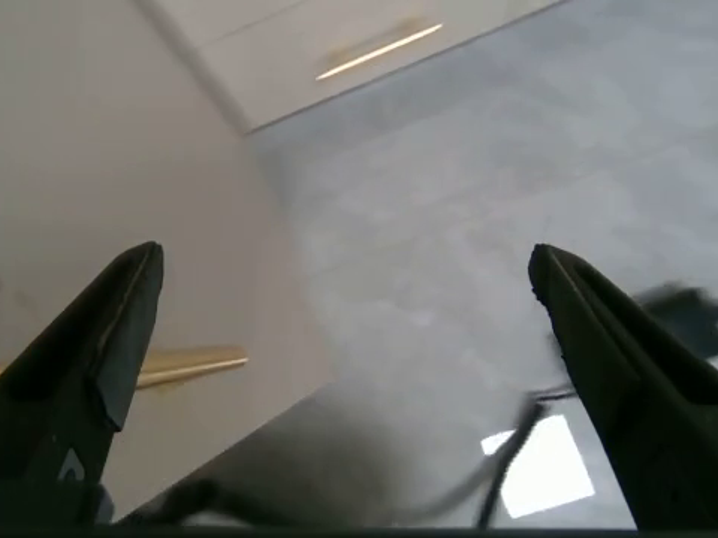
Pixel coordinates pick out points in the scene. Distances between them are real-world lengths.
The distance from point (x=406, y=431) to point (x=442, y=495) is 104 millimetres.
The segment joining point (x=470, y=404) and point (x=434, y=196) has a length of 321 millimetres.
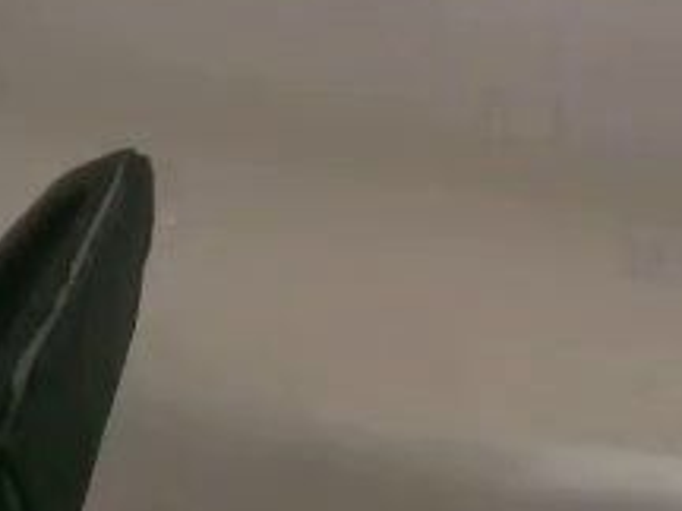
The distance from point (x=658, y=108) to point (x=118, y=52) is 137 millimetres.
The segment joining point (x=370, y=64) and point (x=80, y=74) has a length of 71 millimetres.
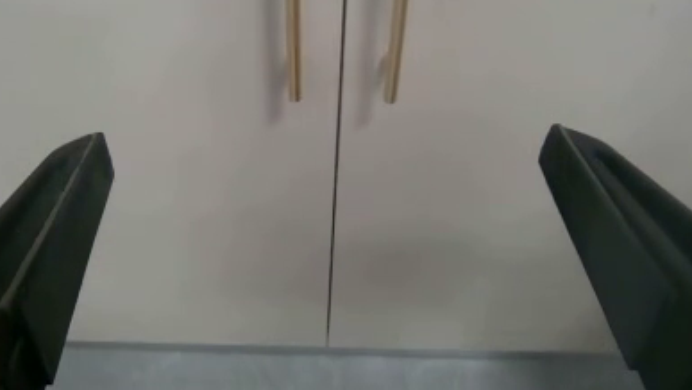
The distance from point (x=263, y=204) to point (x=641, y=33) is 361 millimetres.
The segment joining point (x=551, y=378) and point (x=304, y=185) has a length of 562 millimetres.
